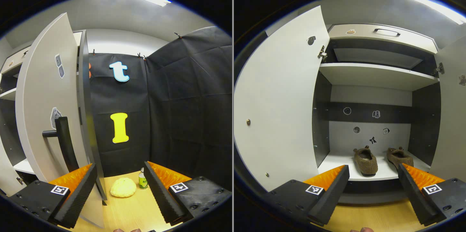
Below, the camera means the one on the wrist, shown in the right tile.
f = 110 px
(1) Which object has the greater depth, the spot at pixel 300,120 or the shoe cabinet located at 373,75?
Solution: The more distant is the shoe cabinet located at 373,75.
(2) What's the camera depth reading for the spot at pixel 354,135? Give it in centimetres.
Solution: 57.7 cm or so.
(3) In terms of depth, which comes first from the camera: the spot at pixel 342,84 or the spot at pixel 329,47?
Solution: The spot at pixel 329,47 is in front.
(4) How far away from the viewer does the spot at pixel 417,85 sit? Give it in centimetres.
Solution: Maybe 40.1 cm.
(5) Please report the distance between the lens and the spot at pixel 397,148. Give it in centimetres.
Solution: Close to 55.9 cm.
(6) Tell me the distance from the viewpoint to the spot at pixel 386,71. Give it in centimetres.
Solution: The camera is 32.9 cm from the spot at pixel 386,71.
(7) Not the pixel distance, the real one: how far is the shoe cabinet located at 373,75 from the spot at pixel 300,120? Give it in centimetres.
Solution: They're about 33.6 cm apart.
